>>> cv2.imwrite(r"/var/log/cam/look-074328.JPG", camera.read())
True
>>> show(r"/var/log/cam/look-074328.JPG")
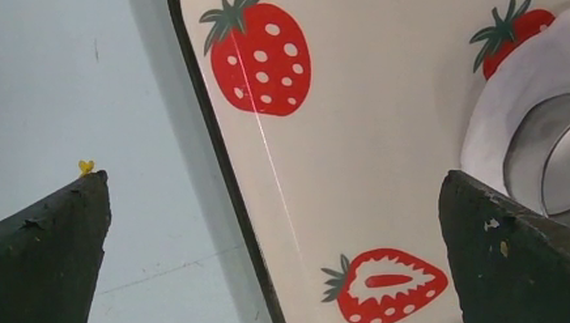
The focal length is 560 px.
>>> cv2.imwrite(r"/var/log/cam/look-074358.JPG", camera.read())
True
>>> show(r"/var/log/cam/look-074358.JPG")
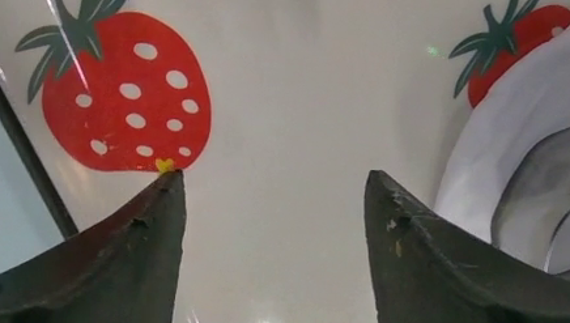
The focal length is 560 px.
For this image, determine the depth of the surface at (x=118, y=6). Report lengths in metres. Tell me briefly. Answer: It's roughly 0.151 metres from the lens.
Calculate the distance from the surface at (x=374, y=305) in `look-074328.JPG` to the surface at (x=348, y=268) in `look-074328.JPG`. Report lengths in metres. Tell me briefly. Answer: Straight line: 0.028 metres.
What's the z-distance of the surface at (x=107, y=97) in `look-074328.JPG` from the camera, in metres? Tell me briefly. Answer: About 0.241 metres.
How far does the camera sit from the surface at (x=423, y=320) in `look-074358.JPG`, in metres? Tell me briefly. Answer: The depth is 0.087 metres.
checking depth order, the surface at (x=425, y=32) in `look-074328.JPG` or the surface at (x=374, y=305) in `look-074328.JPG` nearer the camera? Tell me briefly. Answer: The surface at (x=425, y=32) in `look-074328.JPG`, it seems.
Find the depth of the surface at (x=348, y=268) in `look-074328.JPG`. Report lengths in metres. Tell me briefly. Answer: 0.293 metres or so.
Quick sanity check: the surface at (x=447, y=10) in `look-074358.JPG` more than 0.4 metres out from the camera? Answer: No
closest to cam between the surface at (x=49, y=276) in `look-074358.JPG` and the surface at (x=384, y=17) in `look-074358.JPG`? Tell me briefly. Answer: The surface at (x=49, y=276) in `look-074358.JPG` sits closer.
